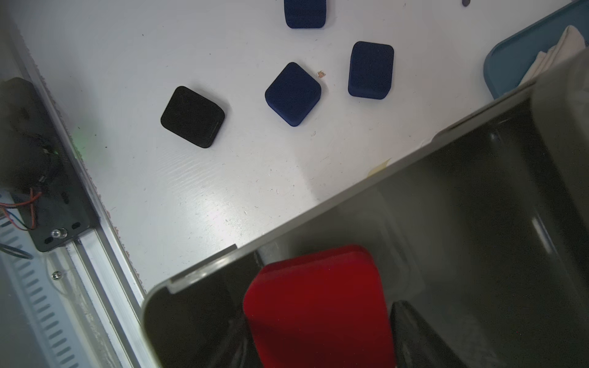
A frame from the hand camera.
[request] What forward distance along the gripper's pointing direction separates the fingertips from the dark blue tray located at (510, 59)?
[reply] 24.7 cm.
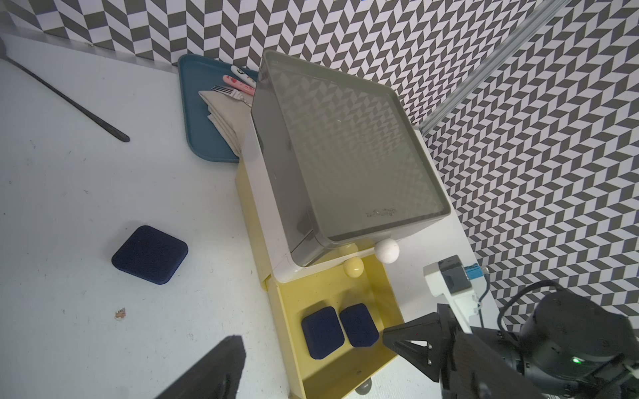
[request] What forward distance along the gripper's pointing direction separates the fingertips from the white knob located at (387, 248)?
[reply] 15.3 cm.
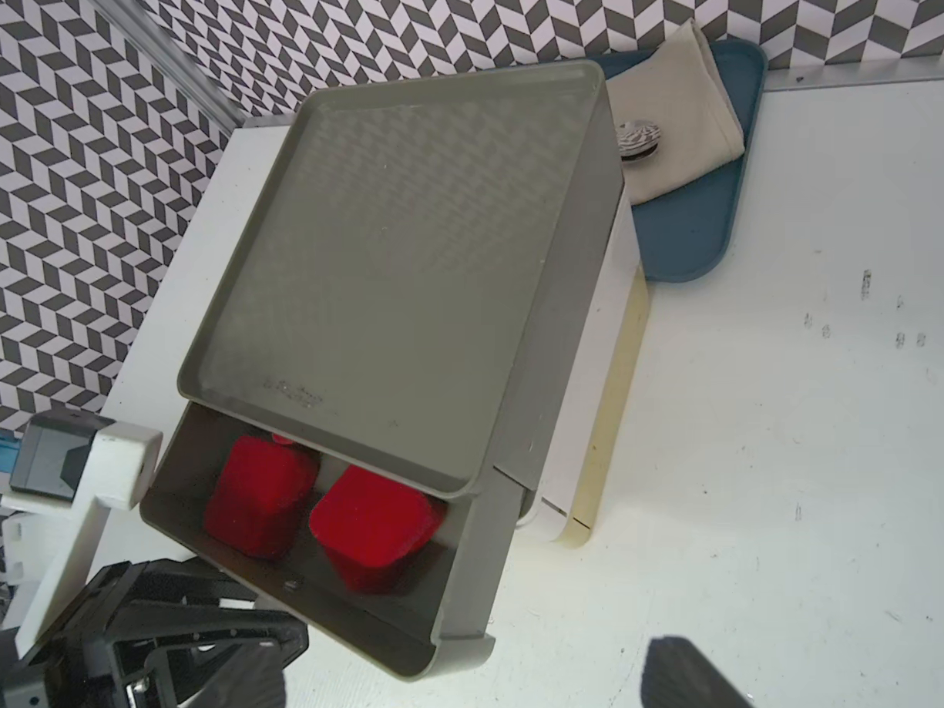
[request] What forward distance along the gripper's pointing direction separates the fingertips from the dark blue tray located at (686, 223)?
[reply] 36.2 cm.
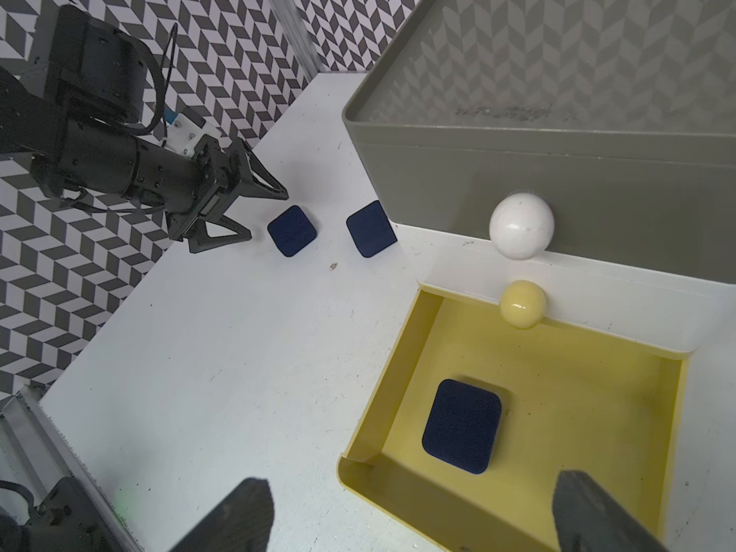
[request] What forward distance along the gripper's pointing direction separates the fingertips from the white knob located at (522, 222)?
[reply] 8.6 cm.
